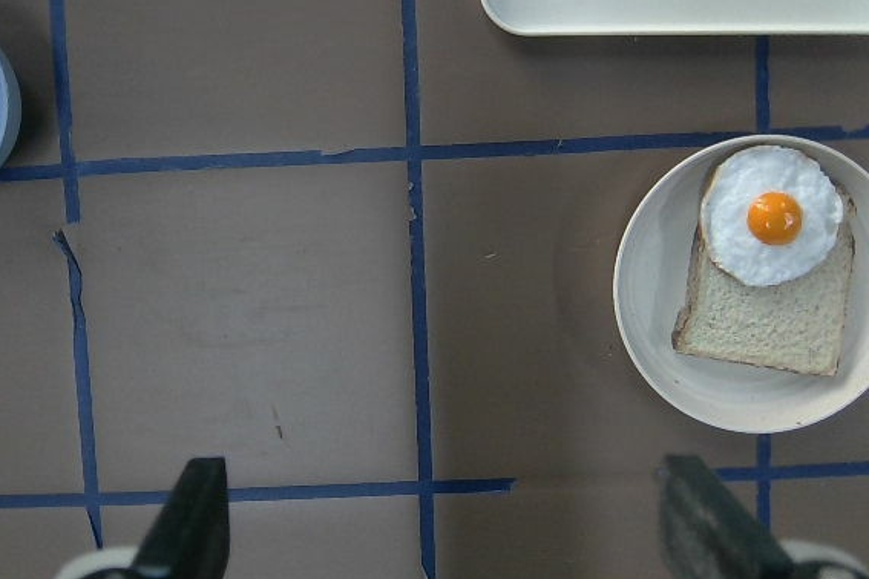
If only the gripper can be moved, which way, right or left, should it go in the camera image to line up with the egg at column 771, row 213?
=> right
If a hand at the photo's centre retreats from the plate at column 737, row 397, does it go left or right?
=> left
